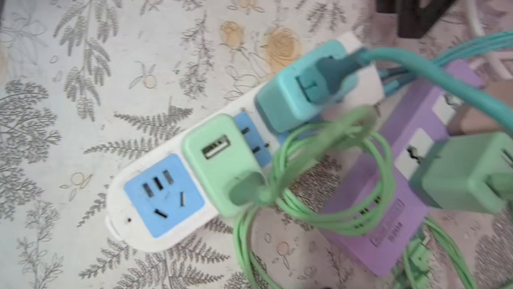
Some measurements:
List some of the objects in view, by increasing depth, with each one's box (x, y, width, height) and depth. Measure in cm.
1. green power adapter: [181, 114, 83, 103], 11.8 cm
2. blue power adapter: [255, 40, 104, 95], 12.5 cm
3. white power strip: [105, 32, 278, 220], 15.1 cm
4. purple power strip: [321, 60, 162, 216], 18.2 cm
5. teal cable: [383, 75, 32, 23], 20.9 cm

